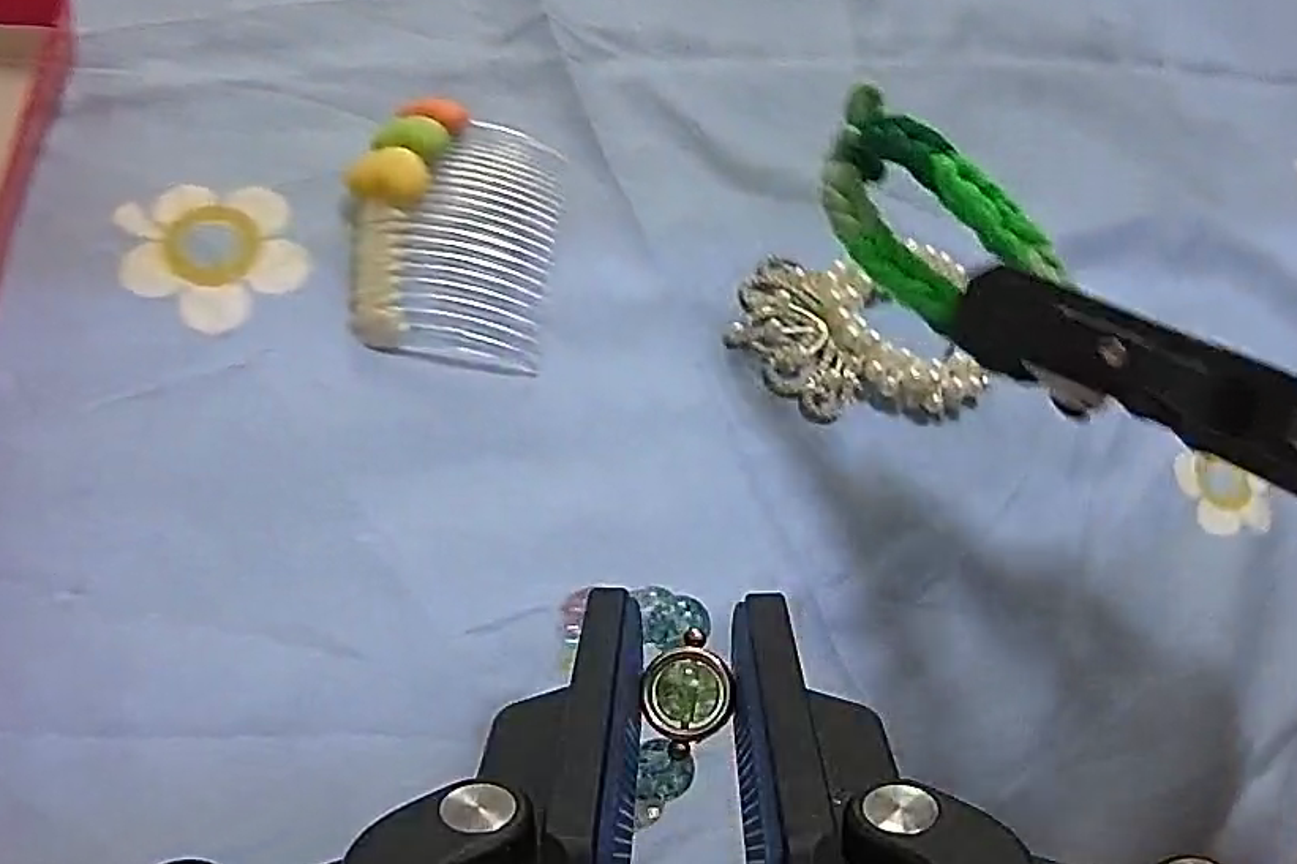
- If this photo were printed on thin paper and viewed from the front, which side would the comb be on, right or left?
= left
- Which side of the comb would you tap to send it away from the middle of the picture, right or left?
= right
